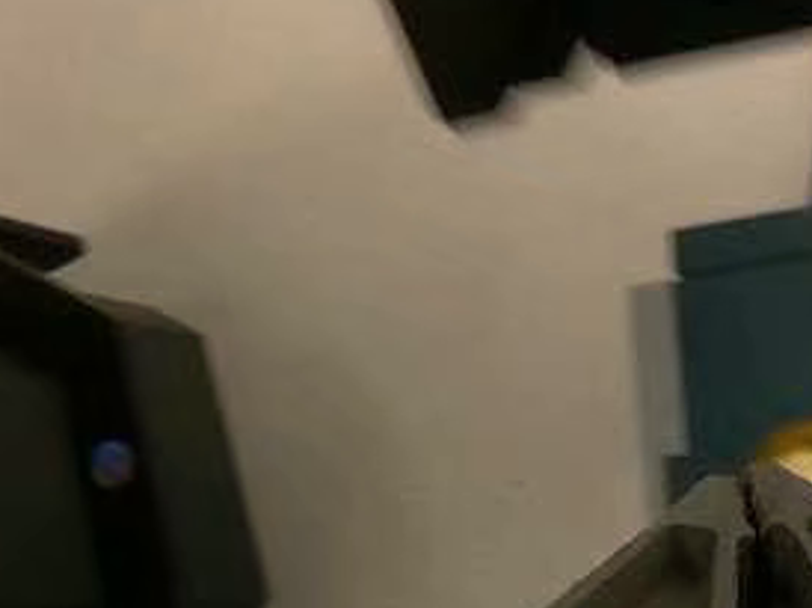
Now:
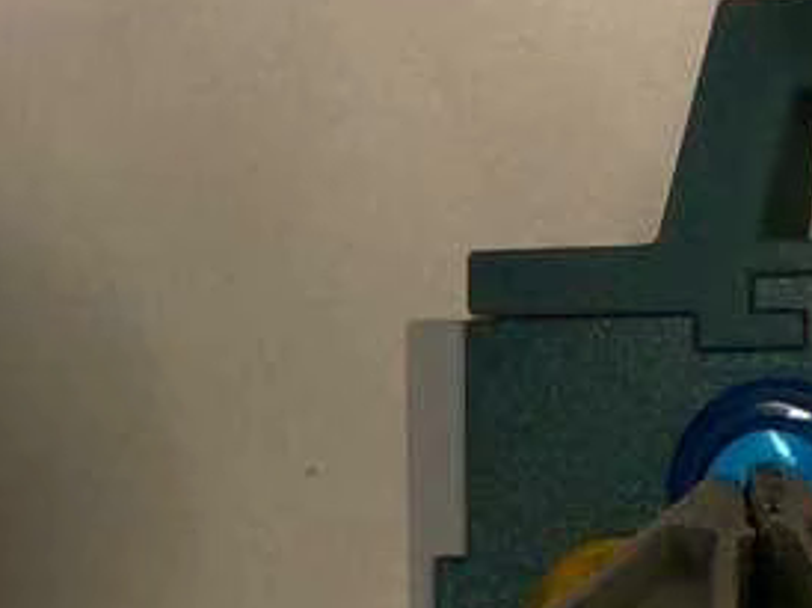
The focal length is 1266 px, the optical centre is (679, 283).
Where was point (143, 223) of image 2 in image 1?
[369, 299]
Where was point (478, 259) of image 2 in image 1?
[679, 235]
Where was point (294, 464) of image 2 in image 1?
[506, 477]
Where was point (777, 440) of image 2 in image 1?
out of view
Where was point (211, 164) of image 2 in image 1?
[423, 245]
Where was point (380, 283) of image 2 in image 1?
[568, 322]
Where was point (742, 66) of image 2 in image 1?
out of view
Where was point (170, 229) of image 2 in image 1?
[391, 301]
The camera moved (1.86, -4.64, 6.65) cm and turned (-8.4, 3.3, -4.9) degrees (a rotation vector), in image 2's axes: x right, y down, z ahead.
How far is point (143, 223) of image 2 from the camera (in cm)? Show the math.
Same point in image 1: (369, 299)
Lens distortion: small
With the camera's turn undone = (369, 299) rotated by (8.4, -3.3, 4.9) degrees = (295, 81)
Disparity in x = 295 − 143 = 152 px
Pixels from centre = 295 − 679 = -384 px
Depth = (focal length × move right − pixels from centre × move ahead) / disparity = (1266 × 1.86 − (-384) × 6.65) / 152 = (2354.76 − (-2553.6)) / 152 = 4908.36 / 152 = 32.3 cm
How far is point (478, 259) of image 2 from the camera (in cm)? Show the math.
Same point in image 1: (679, 235)
Lens distortion: small
With the camera's turn undone = (679, 235) rotated by (8.4, -3.3, 4.9) degrees = (618, 44)
Disparity in y = 44 − 259 = -215 px
Pixels from centre = 44 − 283 = -239 px
Depth = (focal length × move down − pixels from centre × move ahead) / disparity = (1266 × (-4.64) − (-239) × 6.65) / (-215) = (-5874.24 − (-1589.35)) / (-215) = -4284.89 / (-215) = 19.9 cm
